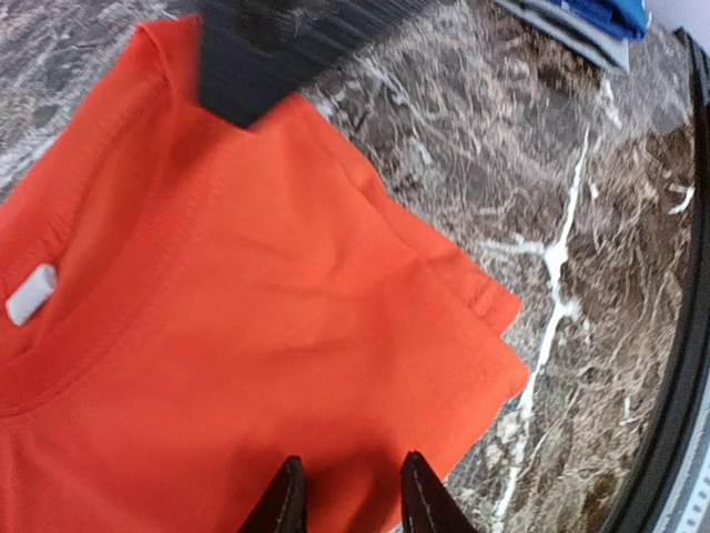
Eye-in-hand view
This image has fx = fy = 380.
[request] I need to know: is pixel 503,137 nearer the camera than the cloth at 255,289 is?
[reply] No.
[request] Depth to pixel 292,475, please.
[reply] 7.8 centimetres.
[request] From this vantage point, how far off is pixel 384,486?
[reply] 10.0 centimetres.
[request] Does pixel 436,62 fall at a range of less than 40 centimetres from the camera?
[reply] Yes.
[request] Please give distance of pixel 84,250 from the cloth at 255,289.
[reply] 6.1 centimetres.
[request] Which is farther away in this picture, pixel 222,478 or pixel 46,69?
[reply] Pixel 46,69.
